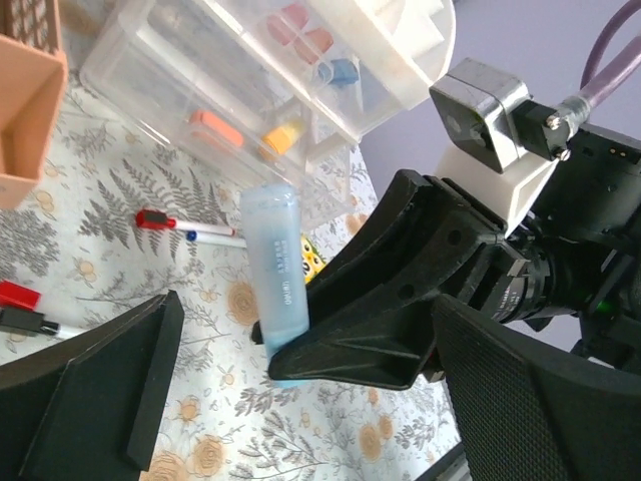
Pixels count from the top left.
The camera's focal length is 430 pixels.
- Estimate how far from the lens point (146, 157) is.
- 401 millimeters
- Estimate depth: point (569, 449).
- 70 millimeters
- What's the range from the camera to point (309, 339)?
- 206 millimeters
